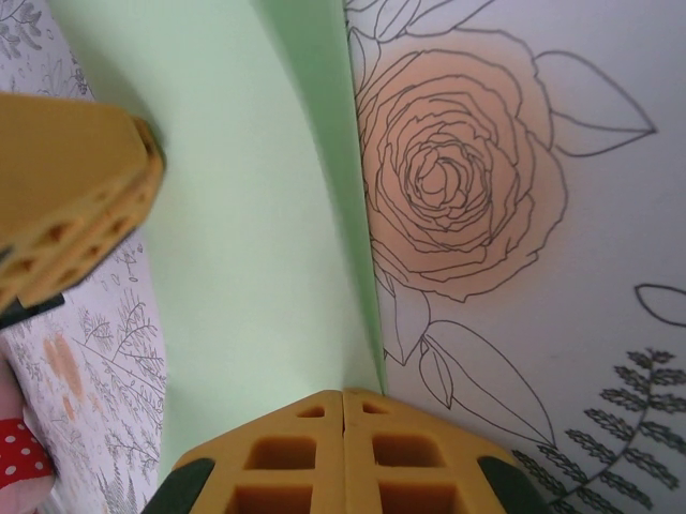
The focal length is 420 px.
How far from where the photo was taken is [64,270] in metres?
0.12

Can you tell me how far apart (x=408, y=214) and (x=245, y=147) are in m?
0.04

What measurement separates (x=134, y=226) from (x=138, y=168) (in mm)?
37

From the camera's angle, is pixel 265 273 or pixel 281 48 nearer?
pixel 281 48

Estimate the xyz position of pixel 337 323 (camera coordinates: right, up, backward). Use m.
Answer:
(-0.001, -0.014, -0.086)

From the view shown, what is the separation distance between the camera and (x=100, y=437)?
0.26 m

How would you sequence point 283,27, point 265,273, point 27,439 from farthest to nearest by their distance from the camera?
point 27,439, point 265,273, point 283,27

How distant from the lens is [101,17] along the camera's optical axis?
11.8 centimetres

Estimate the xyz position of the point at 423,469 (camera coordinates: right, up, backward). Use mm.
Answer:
(12, -31, -61)

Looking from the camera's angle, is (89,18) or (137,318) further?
(137,318)

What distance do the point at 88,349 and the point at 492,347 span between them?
22.7 centimetres

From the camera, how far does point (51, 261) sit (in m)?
0.11

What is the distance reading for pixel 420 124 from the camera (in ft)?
0.21

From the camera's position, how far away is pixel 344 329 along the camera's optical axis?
0.09 meters

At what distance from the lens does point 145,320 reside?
0.16 metres

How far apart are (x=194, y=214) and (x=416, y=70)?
2.83 inches

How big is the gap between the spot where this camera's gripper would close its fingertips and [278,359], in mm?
22

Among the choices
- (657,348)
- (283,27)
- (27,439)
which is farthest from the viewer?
(27,439)

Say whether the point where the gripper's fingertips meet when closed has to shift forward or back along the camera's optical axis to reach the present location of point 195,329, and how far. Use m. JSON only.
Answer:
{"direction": "forward", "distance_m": 0.036}

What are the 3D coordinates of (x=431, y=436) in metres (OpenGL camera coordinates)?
(0.015, -0.030, -0.071)

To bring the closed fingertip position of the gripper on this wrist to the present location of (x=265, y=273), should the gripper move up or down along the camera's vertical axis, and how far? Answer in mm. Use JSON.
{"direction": "up", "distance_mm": 30}

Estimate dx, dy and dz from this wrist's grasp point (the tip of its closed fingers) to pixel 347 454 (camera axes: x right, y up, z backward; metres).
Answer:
(0.000, 0.003, 0.028)

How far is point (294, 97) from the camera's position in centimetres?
7.7

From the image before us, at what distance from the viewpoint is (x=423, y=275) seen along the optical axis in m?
0.07

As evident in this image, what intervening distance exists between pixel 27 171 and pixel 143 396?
130mm

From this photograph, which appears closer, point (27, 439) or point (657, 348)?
point (657, 348)
